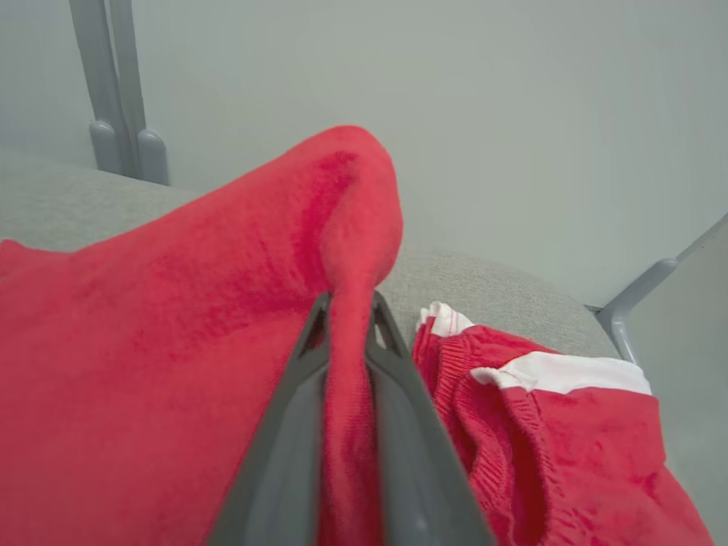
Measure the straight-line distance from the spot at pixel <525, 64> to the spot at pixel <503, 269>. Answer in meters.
0.305
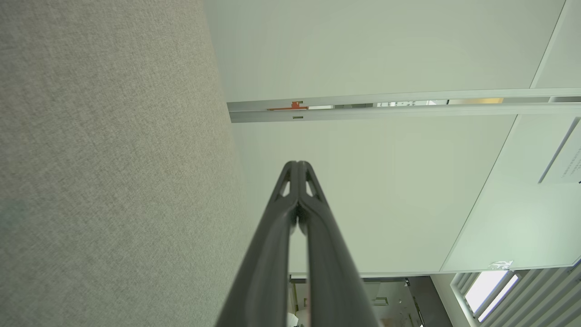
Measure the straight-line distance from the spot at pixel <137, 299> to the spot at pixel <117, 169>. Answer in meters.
0.115
